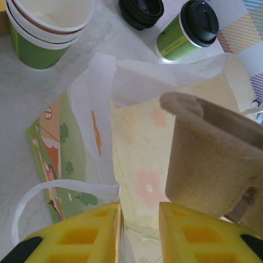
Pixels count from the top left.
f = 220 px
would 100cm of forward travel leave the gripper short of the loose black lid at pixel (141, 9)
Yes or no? No.
